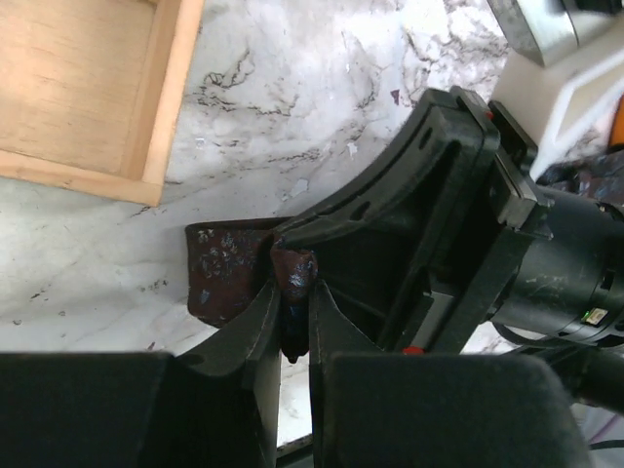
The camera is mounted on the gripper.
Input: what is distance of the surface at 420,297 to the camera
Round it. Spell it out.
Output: Five inches.
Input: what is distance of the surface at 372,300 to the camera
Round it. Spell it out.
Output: Six inches.
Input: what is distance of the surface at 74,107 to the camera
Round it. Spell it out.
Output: Six inches.
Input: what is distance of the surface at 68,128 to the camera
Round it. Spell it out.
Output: Six inches.
